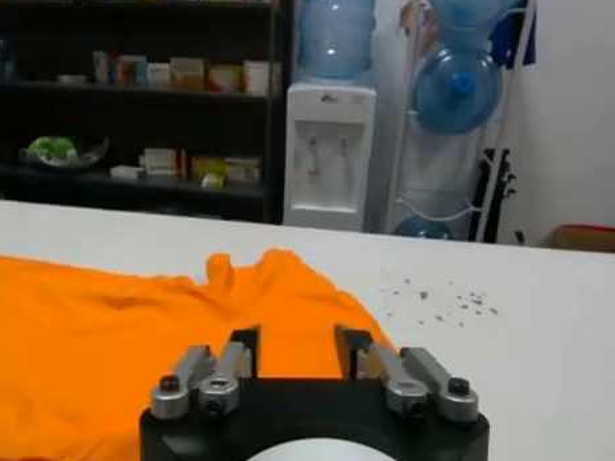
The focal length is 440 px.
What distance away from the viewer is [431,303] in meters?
0.474

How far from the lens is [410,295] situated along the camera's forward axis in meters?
0.486

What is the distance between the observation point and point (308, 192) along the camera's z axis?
63.83 inches

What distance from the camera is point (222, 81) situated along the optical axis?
5.729 ft

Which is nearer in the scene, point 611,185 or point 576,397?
point 576,397

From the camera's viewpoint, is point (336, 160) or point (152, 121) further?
point (152, 121)

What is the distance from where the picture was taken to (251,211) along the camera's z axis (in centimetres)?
193.6

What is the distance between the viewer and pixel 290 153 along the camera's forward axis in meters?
1.552

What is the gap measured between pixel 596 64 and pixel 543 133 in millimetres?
282

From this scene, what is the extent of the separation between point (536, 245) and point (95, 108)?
202.7cm

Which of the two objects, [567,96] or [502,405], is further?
[567,96]

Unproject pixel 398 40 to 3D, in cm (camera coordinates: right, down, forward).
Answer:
(33.8, -71.6, 169.7)

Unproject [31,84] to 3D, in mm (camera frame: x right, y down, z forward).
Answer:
(-1122, -593, 1718)

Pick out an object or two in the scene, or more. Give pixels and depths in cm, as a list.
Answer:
- shirt [47, 333]: 38.2 cm

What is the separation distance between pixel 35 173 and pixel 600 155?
2292mm

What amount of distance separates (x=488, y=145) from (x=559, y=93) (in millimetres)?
301

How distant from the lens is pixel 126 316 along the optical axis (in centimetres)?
41.5

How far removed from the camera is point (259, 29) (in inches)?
69.79
